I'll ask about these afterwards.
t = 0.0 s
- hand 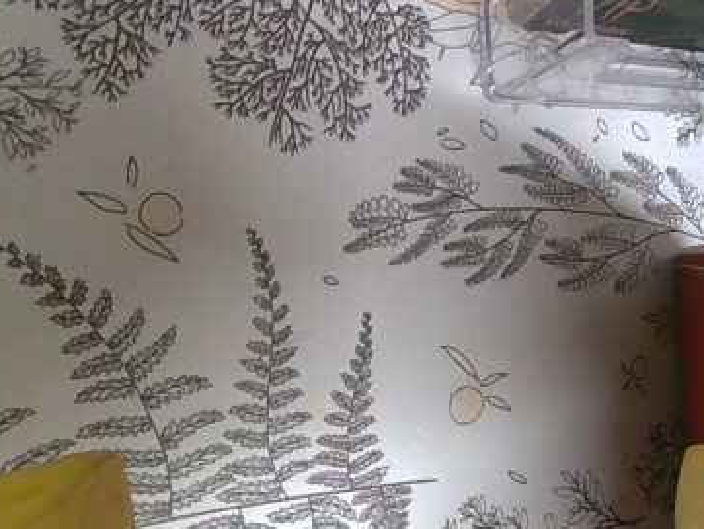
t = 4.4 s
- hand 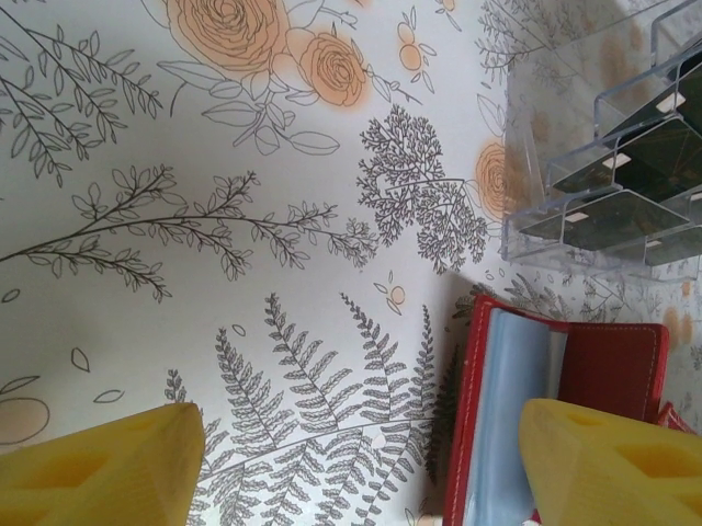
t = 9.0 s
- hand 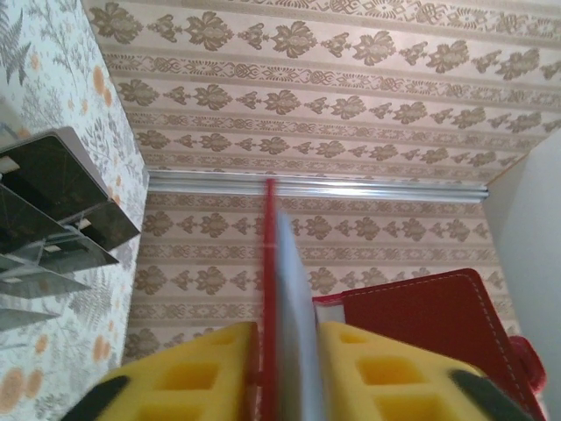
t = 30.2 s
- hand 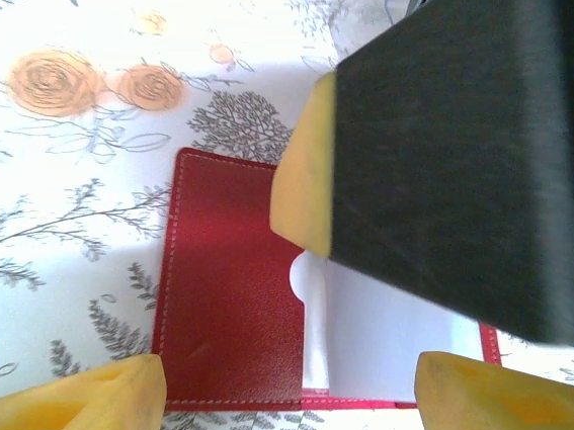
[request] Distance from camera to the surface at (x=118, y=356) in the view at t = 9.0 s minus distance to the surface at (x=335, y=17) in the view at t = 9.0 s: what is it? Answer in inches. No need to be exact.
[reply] 5 inches.
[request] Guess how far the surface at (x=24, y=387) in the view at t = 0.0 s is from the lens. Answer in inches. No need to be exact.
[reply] 5 inches.
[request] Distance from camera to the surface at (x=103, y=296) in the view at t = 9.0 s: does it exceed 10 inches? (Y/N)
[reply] Y.
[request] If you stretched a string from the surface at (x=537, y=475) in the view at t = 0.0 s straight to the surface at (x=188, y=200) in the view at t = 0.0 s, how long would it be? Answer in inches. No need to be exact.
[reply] 4 inches.
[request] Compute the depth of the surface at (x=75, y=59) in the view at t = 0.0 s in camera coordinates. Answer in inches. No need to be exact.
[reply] 5 inches.
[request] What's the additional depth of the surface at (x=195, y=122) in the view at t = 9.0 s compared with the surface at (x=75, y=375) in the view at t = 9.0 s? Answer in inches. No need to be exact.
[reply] 10 inches.
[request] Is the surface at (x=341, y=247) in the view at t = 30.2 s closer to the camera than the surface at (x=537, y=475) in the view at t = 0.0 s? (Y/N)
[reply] Y.
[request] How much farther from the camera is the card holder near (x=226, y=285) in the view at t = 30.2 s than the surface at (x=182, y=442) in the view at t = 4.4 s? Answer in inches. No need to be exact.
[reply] 3 inches.
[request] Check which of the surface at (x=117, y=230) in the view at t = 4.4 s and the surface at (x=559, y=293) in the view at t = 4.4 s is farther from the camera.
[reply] The surface at (x=559, y=293) in the view at t = 4.4 s.
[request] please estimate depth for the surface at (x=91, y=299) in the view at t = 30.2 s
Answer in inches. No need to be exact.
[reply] 6 inches.
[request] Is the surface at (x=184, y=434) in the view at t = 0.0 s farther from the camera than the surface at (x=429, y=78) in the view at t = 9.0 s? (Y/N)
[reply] N.
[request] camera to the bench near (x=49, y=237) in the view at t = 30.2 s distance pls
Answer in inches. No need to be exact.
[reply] 6 inches.
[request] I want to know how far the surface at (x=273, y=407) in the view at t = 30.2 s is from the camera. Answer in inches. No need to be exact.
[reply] 6 inches.
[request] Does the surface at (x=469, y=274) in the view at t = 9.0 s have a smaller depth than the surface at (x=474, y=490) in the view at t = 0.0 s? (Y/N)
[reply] Y.
